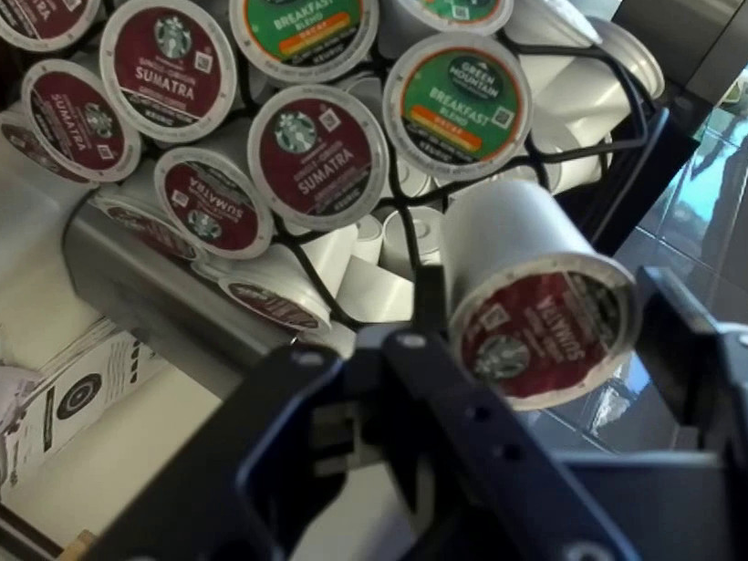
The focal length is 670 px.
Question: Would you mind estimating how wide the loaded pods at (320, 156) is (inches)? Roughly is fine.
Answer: Approx. 2 inches.

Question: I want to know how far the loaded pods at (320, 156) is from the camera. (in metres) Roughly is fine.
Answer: Approx. 0.23 metres.

